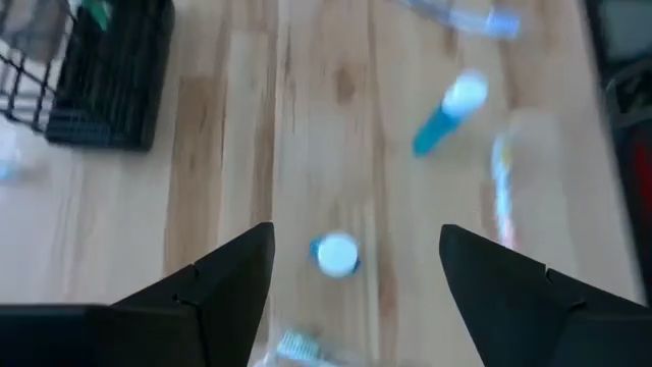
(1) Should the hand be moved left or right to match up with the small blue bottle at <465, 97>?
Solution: right
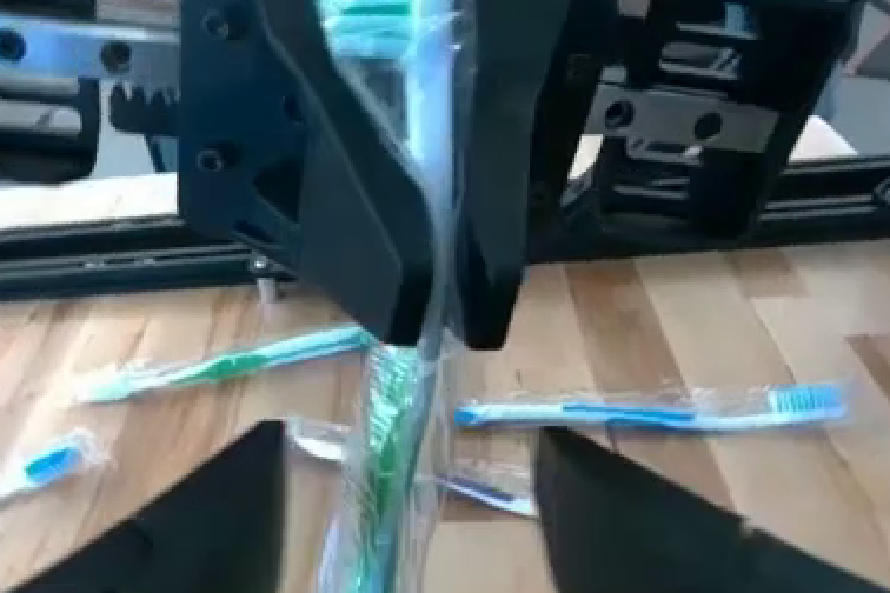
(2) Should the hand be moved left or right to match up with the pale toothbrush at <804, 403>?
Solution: right
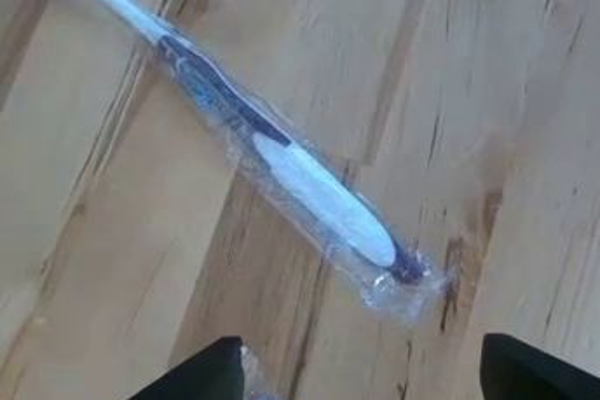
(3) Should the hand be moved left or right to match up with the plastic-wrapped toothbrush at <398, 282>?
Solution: right
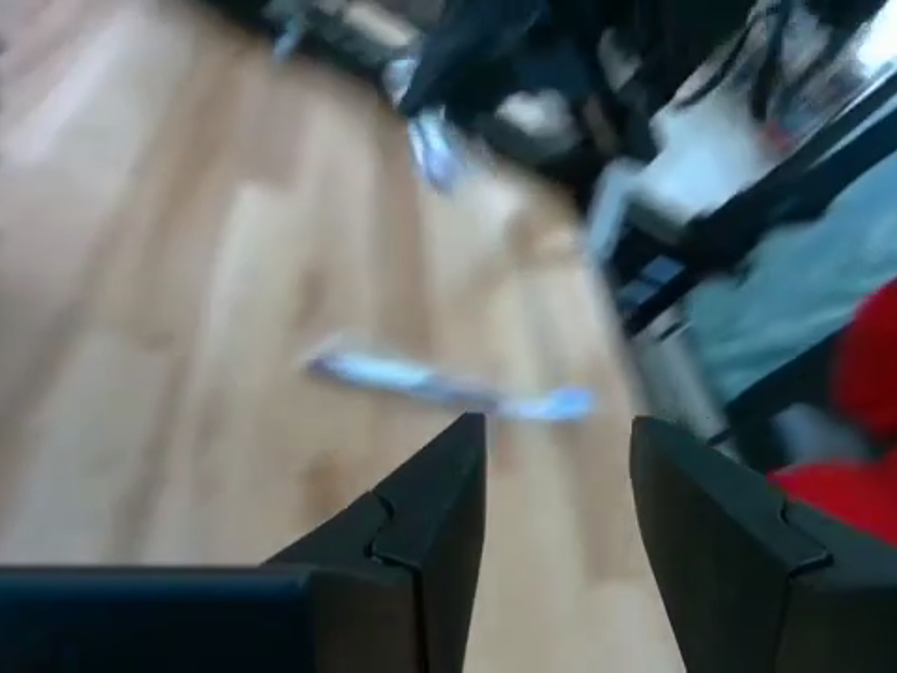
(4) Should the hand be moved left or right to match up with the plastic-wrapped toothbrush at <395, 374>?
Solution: left
